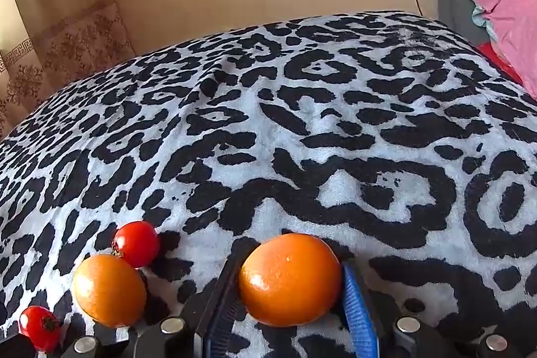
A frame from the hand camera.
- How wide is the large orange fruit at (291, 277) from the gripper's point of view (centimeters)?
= 4
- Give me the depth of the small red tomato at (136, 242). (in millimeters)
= 147
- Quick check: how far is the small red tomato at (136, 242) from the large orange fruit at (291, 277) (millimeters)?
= 94
